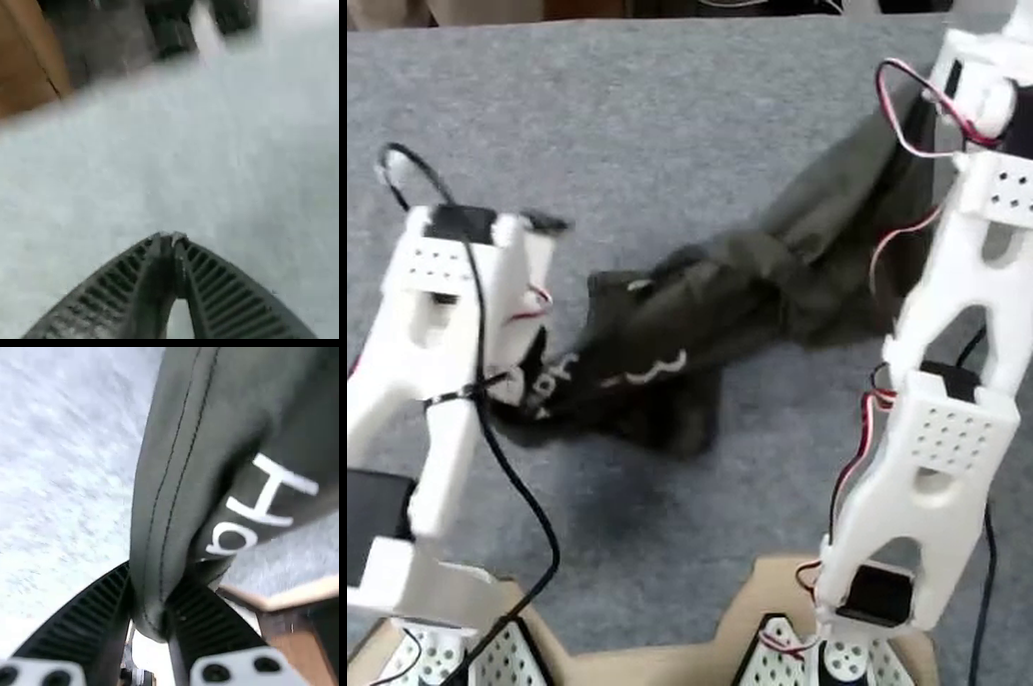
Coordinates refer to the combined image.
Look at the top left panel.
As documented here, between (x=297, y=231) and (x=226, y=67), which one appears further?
(x=226, y=67)

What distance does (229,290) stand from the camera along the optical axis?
10.0 cm

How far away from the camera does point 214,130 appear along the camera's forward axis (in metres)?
0.36

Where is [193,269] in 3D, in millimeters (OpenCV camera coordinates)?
(7, 29, 114)

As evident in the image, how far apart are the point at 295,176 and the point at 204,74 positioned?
0.14 meters

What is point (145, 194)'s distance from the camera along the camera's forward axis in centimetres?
35.1

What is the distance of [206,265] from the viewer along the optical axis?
0.11m

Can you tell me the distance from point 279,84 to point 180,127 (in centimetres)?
10.0

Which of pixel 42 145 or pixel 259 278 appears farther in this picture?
pixel 42 145

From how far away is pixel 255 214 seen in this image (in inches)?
12.71

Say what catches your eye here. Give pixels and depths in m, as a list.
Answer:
- table (316,191): 0.320 m

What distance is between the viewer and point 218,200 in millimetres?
334

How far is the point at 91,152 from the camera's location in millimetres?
385

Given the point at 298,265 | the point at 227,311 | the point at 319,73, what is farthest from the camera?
the point at 319,73

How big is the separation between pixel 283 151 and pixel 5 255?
0.26m

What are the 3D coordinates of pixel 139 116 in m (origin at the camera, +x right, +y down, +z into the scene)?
(-0.029, -0.052, 0.391)

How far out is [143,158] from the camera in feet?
1.20

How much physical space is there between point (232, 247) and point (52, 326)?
23.9 centimetres
